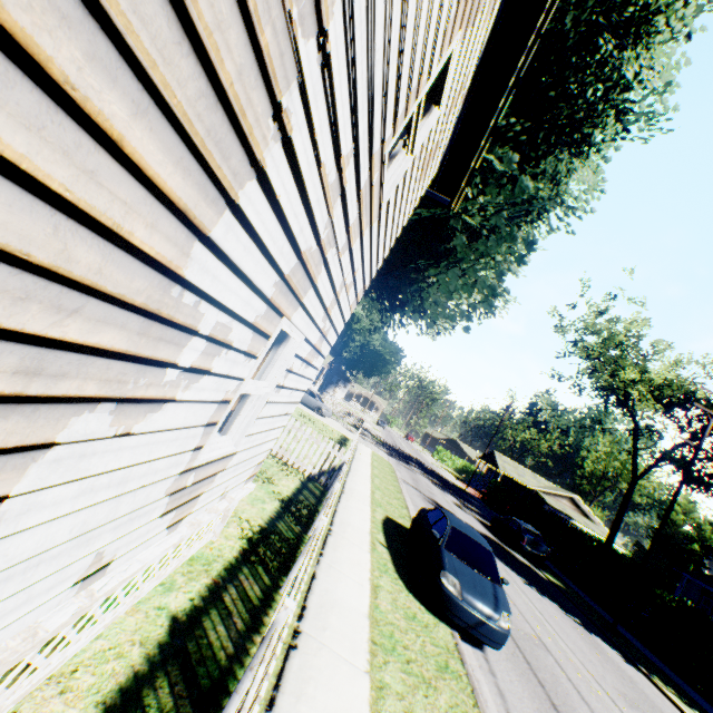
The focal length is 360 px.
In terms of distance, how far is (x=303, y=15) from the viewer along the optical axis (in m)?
1.59

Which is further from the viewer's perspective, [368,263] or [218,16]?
[368,263]

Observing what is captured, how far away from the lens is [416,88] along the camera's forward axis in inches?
134

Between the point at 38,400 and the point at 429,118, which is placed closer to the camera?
the point at 38,400

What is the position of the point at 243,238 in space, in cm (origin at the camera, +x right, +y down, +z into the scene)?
(-66, -69, 208)

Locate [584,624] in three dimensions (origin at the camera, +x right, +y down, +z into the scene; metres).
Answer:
(9.10, 10.70, 14.23)

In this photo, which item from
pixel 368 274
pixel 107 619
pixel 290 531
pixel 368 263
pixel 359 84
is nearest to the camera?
pixel 359 84

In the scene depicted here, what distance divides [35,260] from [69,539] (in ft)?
5.89

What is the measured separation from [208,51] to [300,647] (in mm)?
5908

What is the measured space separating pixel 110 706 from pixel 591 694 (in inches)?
415

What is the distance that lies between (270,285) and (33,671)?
3.71 m

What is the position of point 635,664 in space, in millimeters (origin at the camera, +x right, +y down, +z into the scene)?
(9901, 10929, 12648)

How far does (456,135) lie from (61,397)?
24.6 feet

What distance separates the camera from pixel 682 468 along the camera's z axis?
24297mm

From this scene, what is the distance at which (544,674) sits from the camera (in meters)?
8.02

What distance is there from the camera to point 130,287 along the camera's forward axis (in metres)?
1.51

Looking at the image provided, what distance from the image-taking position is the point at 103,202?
47.4 inches

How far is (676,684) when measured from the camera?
42.4 ft

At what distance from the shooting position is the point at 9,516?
5.10 ft

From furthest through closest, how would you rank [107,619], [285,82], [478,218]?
[478,218] → [107,619] → [285,82]

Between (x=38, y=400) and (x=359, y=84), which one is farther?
(x=359, y=84)

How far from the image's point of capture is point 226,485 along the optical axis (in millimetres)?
4730

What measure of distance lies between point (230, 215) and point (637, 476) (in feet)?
113
